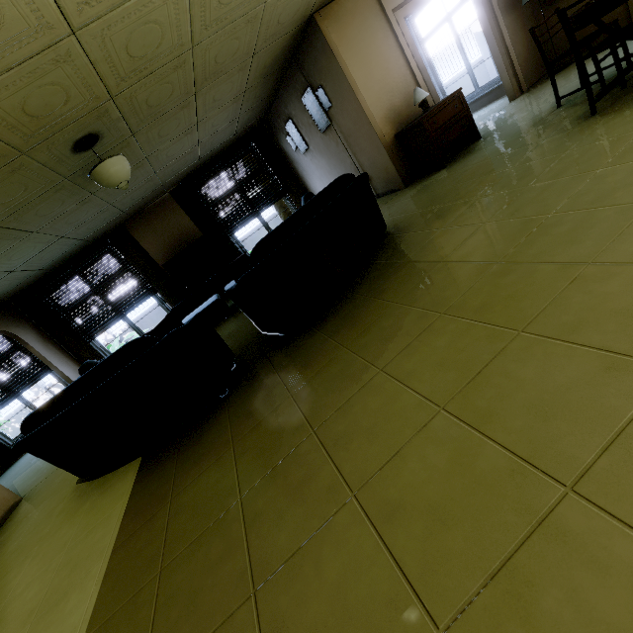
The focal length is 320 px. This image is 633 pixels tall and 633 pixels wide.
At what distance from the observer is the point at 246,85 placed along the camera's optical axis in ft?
17.1

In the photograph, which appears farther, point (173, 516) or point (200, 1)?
point (200, 1)

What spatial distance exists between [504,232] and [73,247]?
7872 millimetres

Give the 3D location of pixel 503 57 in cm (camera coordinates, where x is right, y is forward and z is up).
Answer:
(332, 561, 459)

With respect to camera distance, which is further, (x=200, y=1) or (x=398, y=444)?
(x=200, y=1)

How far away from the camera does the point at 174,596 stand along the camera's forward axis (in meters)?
1.39

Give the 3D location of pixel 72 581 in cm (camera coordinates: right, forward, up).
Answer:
(-152, 197, -165)

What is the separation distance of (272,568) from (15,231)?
18.0 feet

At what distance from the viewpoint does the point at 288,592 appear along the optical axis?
3.60 feet

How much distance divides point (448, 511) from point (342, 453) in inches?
21.7

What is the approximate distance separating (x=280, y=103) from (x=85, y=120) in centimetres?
472

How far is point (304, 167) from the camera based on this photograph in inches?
316

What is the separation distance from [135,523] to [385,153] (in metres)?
5.67

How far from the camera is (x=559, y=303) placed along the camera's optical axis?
1.40 meters

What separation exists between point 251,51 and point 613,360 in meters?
5.31

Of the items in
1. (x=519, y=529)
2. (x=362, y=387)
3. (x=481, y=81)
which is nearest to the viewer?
(x=519, y=529)

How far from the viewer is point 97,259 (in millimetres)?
7512

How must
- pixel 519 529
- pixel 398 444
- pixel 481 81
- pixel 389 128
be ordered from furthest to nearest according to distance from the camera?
pixel 481 81 → pixel 389 128 → pixel 398 444 → pixel 519 529

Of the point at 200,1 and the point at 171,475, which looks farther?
the point at 200,1

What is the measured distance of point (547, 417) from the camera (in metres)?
1.04

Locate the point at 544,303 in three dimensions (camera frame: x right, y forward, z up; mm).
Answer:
(1045, 1450, 61)

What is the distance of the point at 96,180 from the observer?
11.8 ft

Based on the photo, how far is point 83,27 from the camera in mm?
2303
